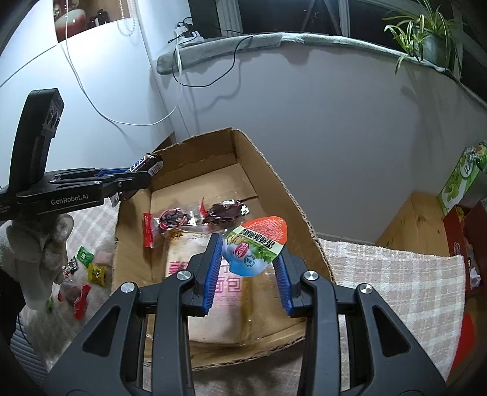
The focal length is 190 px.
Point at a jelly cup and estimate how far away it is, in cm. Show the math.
Position in the image: (257, 246)
Edge pixels: (226, 260), (287, 232)
Size in the image = sqrt((287 - 226)**2 + (260 - 232)**2) = 67 px
Real size ~ 4.0 cm
Distance = focal length * real size / size in the image = 190 * 4.0 / 67 = 11.3 cm
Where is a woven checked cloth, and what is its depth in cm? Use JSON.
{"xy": [393, 274], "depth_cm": 14.3}
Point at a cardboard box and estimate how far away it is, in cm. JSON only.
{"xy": [274, 183], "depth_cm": 18.5}
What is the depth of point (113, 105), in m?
0.423
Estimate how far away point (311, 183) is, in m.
0.654
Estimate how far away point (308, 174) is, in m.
0.629
